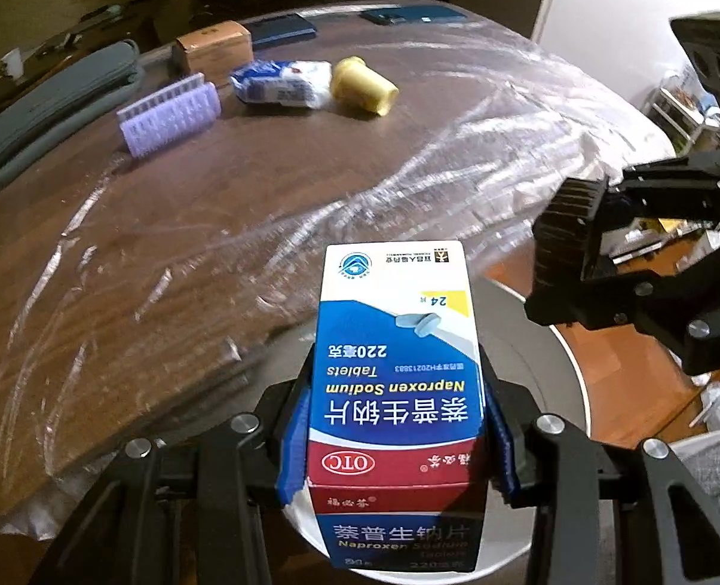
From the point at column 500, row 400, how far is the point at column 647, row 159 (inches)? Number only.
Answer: 12.0
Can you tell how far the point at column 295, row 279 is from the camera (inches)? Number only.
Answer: 6.4
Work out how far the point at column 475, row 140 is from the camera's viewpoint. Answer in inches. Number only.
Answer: 8.8
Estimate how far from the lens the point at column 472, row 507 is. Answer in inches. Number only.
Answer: 3.1
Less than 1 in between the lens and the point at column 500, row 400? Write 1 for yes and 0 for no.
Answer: 0
